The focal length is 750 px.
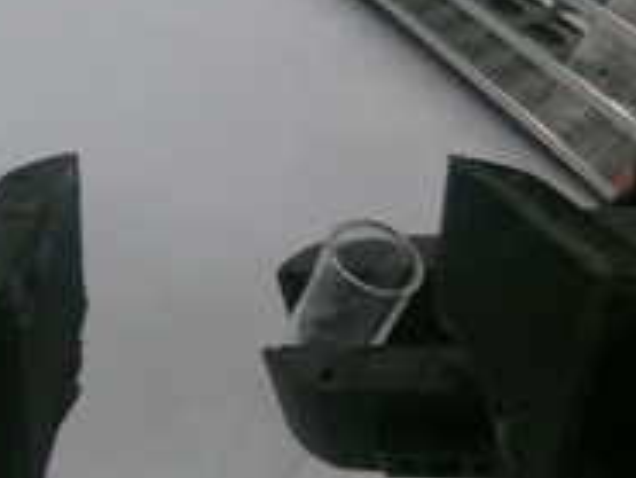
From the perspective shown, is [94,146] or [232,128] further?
[232,128]

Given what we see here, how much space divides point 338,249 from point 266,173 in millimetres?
167

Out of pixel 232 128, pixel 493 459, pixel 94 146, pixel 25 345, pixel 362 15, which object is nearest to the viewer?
pixel 25 345

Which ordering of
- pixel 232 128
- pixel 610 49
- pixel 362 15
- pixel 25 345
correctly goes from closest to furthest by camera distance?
pixel 25 345 < pixel 232 128 < pixel 610 49 < pixel 362 15

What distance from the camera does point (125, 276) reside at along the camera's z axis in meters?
0.249

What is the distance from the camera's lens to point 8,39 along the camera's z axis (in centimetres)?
30.7

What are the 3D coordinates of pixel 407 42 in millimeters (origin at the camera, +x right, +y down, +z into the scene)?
(45, -104, 404)

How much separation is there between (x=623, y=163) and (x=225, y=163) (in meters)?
0.174

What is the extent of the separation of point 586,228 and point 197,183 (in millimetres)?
219

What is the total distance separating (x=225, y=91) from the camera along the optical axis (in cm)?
33.0

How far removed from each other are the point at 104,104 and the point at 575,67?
0.205 metres

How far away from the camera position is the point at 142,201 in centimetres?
27.2

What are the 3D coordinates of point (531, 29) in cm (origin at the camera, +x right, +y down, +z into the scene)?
(9.6, -9.8, 36.3)

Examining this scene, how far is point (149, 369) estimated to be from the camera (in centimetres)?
22.9

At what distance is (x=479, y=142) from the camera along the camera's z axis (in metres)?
0.363

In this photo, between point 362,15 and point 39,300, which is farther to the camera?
point 362,15

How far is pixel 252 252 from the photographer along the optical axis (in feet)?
0.901

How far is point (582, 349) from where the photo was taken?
75mm

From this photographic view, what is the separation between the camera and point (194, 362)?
23.7cm

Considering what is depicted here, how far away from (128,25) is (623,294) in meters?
0.311

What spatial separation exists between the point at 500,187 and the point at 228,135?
0.753 ft

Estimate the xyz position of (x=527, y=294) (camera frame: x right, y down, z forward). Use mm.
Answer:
(22, 6, 84)

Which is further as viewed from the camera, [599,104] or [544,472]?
[599,104]
